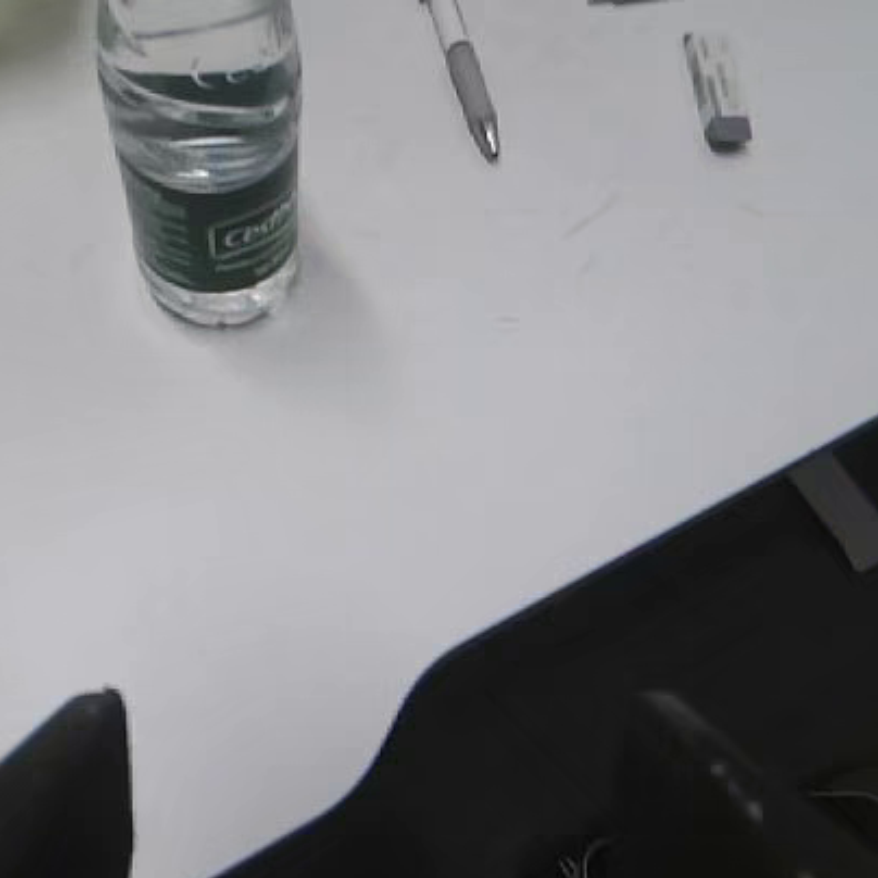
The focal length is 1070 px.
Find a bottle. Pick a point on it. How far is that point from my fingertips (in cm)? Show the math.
Where the fingertips would meet: pixel (370, 796), depth: about 12.0 cm
Bottle: pixel (209, 164), depth: about 30.3 cm
Forward = object depth - fingertip depth = 30.3 - 12.0 = 18.3 cm
Right of the fingertips: about -4.1 cm
Down from the fingertips: about -12.5 cm
Straight-line distance = sqrt(forward^2 + right^2 + down^2) = sqrt(18.3^2 + (-4.1)^2 + (-12.5)^2) = 22.5 cm
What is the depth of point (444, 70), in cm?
44.0
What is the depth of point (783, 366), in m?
0.390
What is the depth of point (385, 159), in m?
0.419
